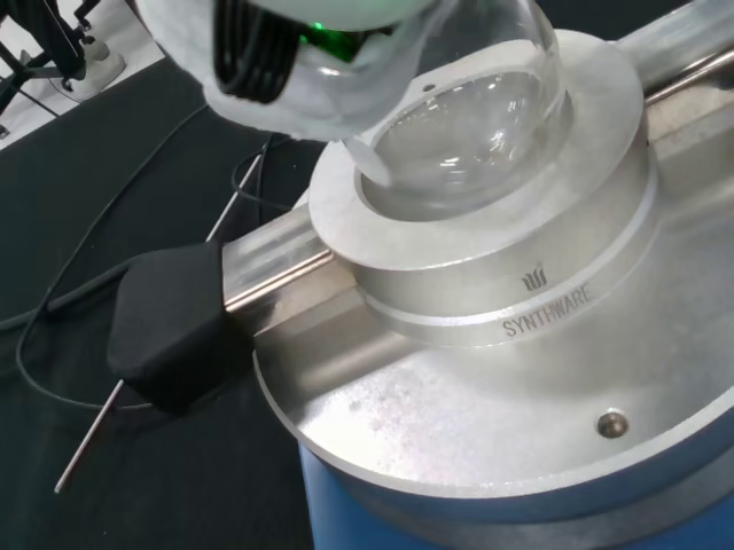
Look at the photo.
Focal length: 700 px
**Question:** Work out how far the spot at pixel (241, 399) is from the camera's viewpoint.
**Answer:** 0.307 meters

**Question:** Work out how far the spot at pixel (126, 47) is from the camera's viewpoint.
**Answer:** 2.888 meters

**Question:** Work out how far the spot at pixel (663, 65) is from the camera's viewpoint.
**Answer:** 0.151 meters

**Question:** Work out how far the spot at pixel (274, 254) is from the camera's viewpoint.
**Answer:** 0.166 meters

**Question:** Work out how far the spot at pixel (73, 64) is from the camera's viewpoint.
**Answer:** 2.713 meters

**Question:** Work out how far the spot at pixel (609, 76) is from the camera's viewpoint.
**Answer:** 0.147 meters

